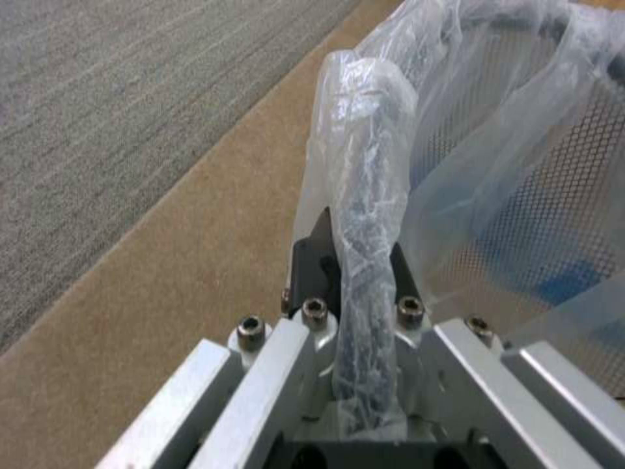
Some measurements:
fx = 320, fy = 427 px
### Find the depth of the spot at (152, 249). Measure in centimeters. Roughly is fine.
46 cm.

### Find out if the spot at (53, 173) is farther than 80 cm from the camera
No.

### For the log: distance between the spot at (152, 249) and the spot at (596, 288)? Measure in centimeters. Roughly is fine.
49 cm.

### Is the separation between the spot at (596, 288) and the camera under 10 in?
Yes.

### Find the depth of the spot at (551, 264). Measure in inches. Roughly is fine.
8 in.

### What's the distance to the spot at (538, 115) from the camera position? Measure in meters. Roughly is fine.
0.17 m.

